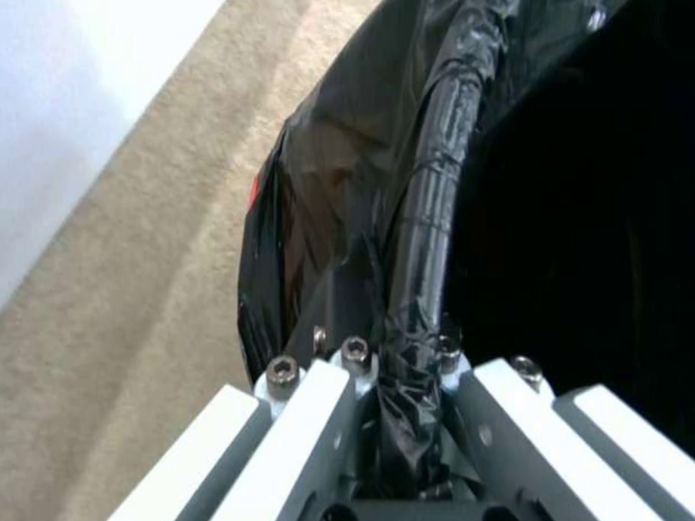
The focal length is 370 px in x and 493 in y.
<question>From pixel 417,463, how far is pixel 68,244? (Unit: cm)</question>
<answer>Pixel 68,244 lies at a distance from pixel 417,463 of about 41.4 cm.</answer>
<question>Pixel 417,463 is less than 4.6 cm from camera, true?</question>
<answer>no</answer>
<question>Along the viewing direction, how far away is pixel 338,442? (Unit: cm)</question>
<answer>Pixel 338,442 lies at roughly 8.1 cm from the camera.</answer>
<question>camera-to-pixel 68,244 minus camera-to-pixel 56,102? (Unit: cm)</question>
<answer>The extra depth of pixel 68,244 over pixel 56,102 is 5.1 cm.</answer>
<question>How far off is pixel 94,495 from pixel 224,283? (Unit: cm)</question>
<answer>The direct distance between pixel 224,283 and pixel 94,495 works out to 18.2 cm.</answer>
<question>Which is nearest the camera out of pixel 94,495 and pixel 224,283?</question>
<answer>For pixel 94,495 versus pixel 224,283, closer to the camera is pixel 94,495.</answer>
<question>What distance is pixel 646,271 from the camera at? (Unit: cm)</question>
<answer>The distance between the lens and pixel 646,271 is 21.7 cm.</answer>
